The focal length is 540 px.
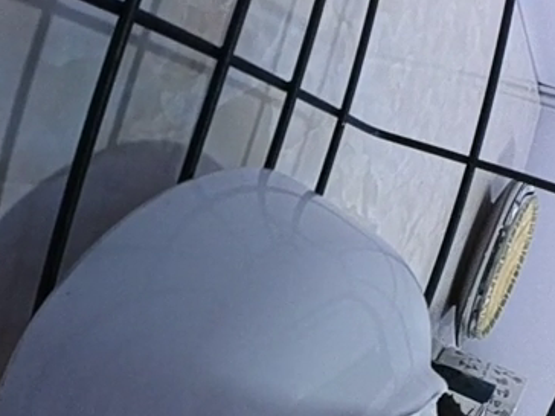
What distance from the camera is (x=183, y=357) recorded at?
79 millimetres

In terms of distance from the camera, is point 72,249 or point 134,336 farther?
point 72,249

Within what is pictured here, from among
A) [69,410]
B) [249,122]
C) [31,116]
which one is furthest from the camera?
[249,122]

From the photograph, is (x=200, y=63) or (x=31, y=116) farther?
(x=200, y=63)

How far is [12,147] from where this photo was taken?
9.5 centimetres

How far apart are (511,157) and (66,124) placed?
634 millimetres

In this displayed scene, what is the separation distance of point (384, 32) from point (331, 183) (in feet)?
0.222

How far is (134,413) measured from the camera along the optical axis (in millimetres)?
75

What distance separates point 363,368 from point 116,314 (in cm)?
4.3

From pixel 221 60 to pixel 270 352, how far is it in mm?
56

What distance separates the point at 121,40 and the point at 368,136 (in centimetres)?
16.5

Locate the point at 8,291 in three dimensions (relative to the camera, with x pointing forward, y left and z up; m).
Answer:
(0.105, 0.057, -0.019)

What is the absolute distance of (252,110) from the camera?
15.7 cm

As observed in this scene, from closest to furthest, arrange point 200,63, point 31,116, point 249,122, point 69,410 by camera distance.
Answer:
point 69,410
point 31,116
point 200,63
point 249,122

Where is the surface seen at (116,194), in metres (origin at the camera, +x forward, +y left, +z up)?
(0.122, 0.037, 0.003)

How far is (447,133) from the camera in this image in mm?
340

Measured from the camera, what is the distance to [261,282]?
3.51 inches

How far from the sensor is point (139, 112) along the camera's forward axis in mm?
120

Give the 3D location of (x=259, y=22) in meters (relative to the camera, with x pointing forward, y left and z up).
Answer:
(0.146, 0.004, 0.052)

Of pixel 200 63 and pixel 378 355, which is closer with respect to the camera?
pixel 378 355

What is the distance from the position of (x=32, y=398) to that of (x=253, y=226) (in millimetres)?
48

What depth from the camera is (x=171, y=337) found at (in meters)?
0.080

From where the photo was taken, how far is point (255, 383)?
81 mm
